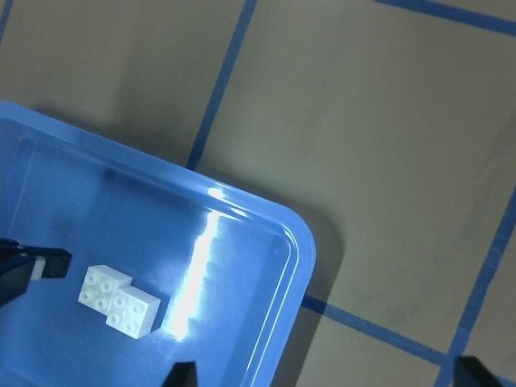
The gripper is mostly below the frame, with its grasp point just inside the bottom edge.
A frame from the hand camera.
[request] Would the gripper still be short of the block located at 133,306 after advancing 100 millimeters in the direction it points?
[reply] Yep
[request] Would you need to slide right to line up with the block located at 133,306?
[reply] Nope
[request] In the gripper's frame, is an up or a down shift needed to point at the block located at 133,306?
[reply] Down
